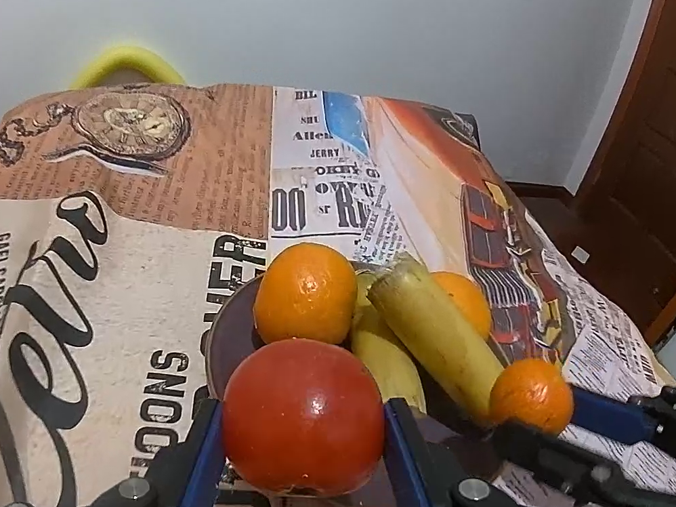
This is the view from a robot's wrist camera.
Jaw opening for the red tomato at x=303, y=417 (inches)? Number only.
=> 1.7
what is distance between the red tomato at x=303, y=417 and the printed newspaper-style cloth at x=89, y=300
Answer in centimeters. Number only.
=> 20.7
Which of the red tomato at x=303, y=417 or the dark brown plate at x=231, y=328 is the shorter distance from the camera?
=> red tomato
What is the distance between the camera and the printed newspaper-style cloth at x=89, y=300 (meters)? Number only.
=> 0.247
